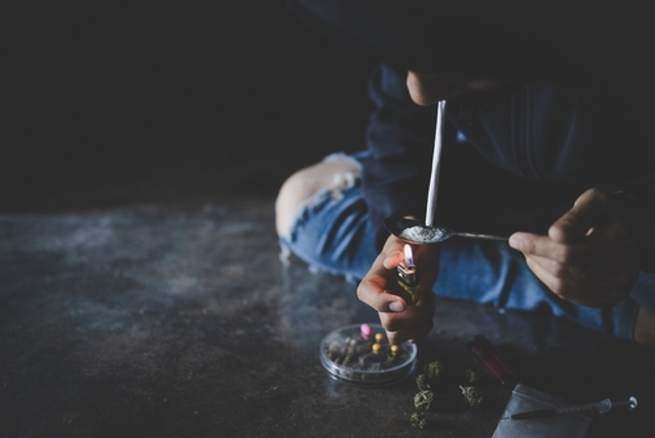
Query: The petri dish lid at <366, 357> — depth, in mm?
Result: 871 mm
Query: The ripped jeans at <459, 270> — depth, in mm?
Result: 968 mm
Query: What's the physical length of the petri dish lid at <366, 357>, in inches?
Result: 3.6 in
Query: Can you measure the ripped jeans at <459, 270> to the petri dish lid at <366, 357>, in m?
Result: 0.161 m
